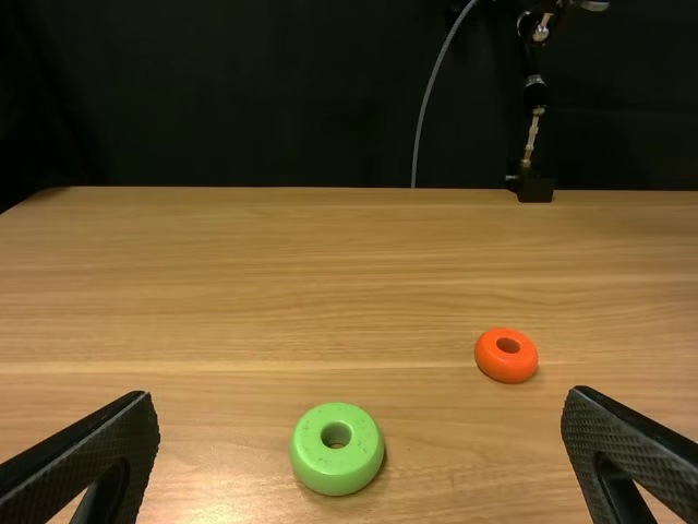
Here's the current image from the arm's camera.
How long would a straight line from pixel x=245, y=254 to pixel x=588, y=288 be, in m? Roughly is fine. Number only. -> 0.34
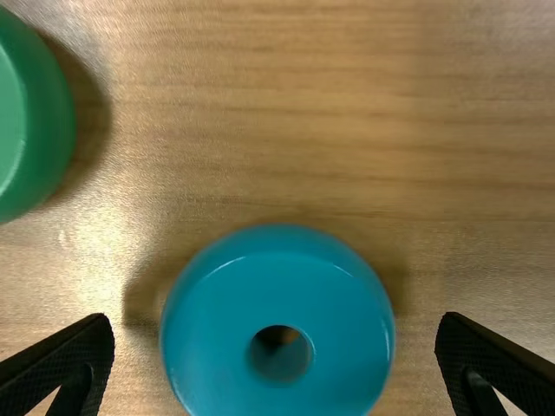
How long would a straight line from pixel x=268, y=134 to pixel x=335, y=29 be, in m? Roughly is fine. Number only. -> 0.03
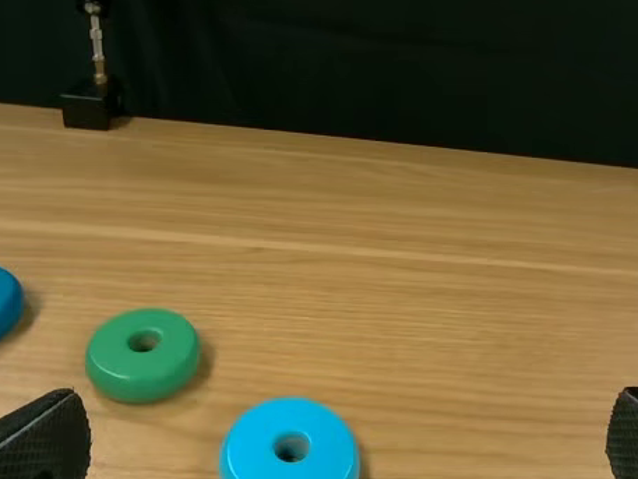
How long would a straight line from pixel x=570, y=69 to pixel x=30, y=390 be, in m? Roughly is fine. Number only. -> 0.68
